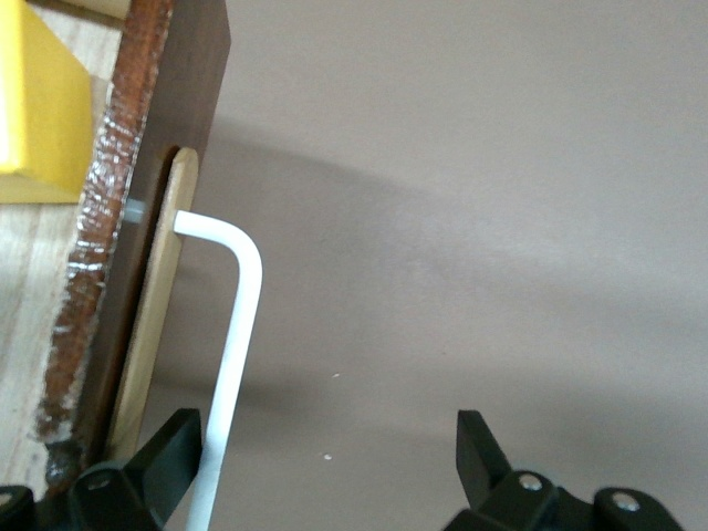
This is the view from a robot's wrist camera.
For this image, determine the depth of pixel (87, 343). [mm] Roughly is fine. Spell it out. one hundred three millimetres
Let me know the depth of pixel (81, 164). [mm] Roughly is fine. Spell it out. one hundred seventy millimetres
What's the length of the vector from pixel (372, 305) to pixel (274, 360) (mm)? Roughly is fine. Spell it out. seventy-four millimetres
